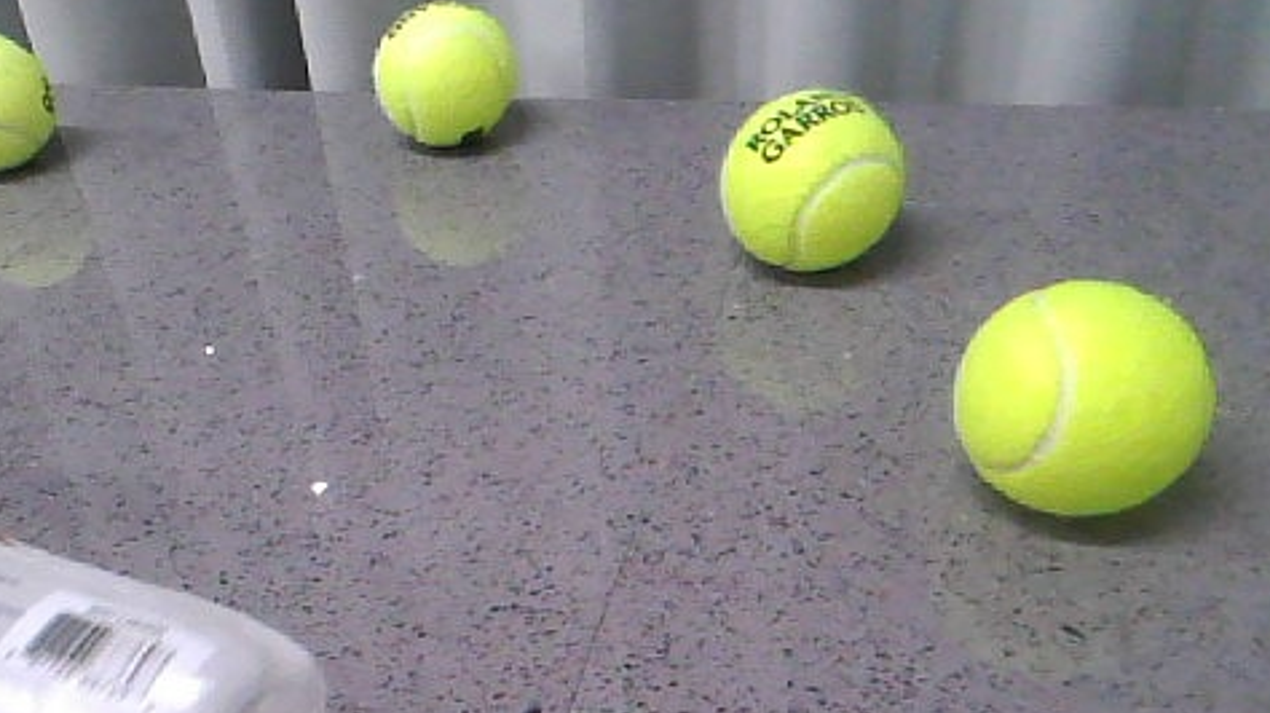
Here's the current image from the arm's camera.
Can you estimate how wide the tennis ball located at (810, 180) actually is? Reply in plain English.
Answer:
I'd estimate 0.066 m.
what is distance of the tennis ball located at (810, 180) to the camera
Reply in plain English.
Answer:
It's roughly 0.470 m from the lens.
